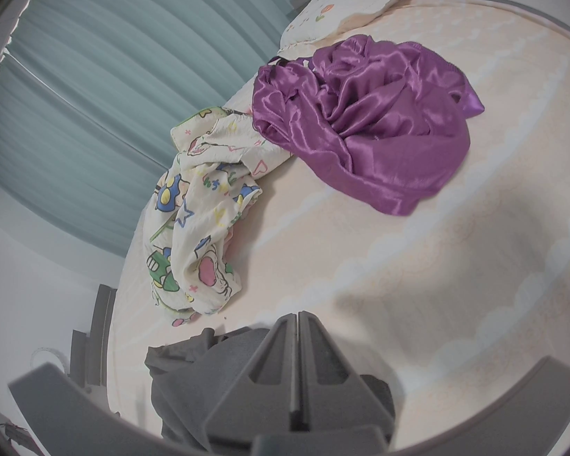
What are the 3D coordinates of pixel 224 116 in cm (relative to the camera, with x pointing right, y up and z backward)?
(-7.8, 13.9, -19.9)

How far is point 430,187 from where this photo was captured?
9.2 cm

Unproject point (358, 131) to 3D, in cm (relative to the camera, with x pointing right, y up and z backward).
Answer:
(5.9, 7.7, -12.7)

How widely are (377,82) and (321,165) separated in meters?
0.08

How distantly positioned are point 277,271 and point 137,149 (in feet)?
5.71

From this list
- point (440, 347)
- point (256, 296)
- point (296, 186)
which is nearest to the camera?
point (440, 347)

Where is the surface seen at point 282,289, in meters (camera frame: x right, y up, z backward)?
(-0.002, -0.051, -0.146)

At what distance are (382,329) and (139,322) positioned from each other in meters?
0.54

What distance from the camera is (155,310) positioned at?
309mm

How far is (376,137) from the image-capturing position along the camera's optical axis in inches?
4.69

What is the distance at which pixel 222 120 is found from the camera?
0.19m

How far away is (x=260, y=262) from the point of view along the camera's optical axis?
17.5cm

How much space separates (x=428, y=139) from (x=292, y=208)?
0.420 feet

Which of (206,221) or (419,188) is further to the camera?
(206,221)

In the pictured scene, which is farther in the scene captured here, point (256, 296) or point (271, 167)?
point (271, 167)

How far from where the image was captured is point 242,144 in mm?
190

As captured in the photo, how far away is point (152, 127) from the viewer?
1.10 m

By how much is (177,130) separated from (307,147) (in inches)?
7.46

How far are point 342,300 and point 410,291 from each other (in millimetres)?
44

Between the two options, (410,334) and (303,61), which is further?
(303,61)

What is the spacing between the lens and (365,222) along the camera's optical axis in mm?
124

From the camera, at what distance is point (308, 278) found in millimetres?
135

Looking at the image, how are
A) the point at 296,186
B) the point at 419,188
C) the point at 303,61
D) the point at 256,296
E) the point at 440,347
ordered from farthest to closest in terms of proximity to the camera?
the point at 303,61, the point at 296,186, the point at 256,296, the point at 419,188, the point at 440,347
